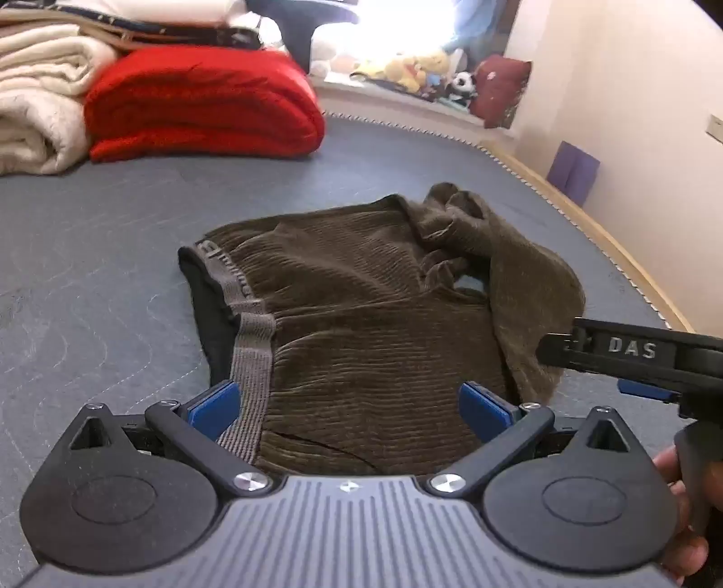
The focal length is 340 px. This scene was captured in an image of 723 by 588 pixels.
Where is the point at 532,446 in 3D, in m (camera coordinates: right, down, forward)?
(0.050, 0.037, 0.075)

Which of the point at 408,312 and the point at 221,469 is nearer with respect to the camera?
the point at 221,469

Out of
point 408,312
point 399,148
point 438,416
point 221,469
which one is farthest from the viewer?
point 399,148

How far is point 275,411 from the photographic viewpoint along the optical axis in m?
0.23

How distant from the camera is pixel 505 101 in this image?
3.868ft

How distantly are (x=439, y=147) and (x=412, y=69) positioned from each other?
1.599 feet

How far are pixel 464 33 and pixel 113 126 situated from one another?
1.69 m

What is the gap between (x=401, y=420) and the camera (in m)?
0.25

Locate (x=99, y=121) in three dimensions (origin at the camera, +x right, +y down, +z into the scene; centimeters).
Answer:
(-54.7, -41.4, 51.6)

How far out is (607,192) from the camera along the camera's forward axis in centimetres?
106.0

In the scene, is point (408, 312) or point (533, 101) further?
point (533, 101)

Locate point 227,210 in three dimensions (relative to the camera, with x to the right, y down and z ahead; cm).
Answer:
(-18.5, -15.4, 49.5)

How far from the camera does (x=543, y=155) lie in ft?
4.33

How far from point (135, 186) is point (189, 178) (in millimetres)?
109

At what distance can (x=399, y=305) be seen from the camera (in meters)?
0.35

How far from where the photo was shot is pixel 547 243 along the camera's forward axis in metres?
0.66

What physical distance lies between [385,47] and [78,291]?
1604 millimetres

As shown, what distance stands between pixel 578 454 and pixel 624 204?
59.07 inches

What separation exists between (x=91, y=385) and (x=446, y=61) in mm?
1693

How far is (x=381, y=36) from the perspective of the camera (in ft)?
4.00

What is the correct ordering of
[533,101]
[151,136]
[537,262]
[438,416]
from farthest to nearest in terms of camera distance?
[533,101] → [151,136] → [537,262] → [438,416]

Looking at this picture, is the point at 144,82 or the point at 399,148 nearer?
the point at 144,82

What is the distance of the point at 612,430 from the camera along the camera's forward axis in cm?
7.1
